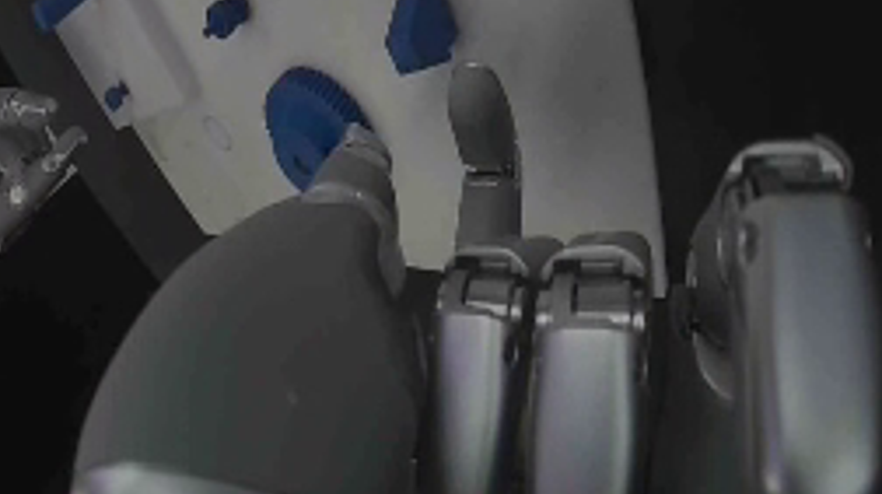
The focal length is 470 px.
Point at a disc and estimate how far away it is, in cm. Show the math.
Location: (313, 124)
Edges: (274, 149), (342, 85)
Size in the image = √((342 − 274)² + (149 − 85)²) = 93 px
Real size ≈ 4.1 cm
Distance from the camera = focal length × real size ÷ size in the image = 470 × 4.1 ÷ 93 = 20.7 cm
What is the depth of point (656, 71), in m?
0.133
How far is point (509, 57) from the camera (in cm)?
15.0
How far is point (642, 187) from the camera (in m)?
0.151
